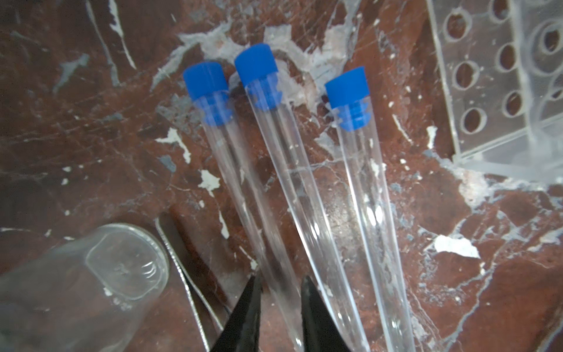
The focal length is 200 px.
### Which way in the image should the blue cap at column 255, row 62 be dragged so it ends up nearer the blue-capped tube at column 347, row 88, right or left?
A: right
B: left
A

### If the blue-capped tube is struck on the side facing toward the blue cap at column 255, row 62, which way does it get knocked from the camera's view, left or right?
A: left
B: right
B

